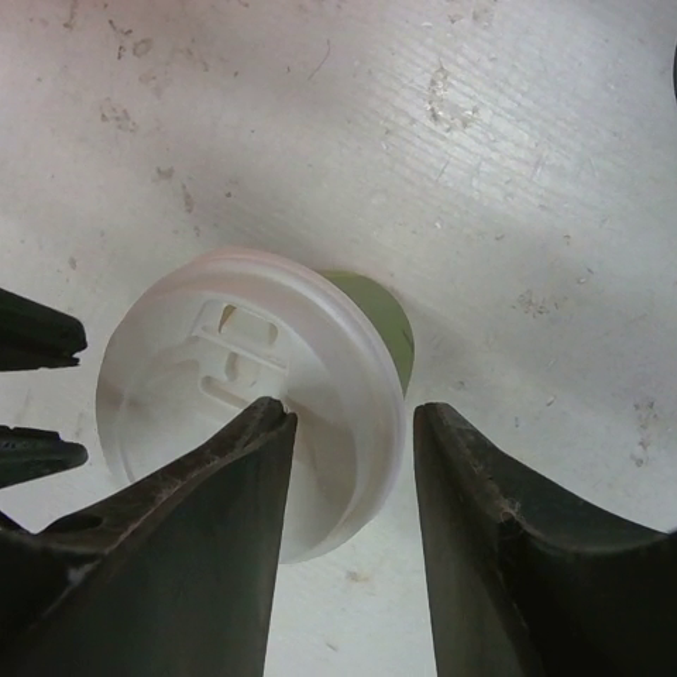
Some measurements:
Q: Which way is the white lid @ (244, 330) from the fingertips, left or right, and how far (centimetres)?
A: left by 2.6
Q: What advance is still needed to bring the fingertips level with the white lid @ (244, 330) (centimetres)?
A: 1.5
